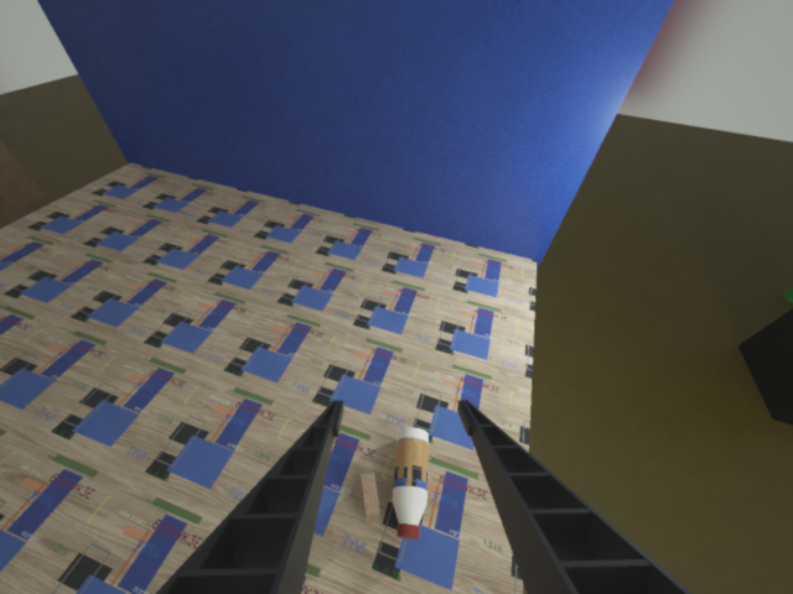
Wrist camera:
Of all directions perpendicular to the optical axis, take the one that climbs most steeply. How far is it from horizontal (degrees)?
42
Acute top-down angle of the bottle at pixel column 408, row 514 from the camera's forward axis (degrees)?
1
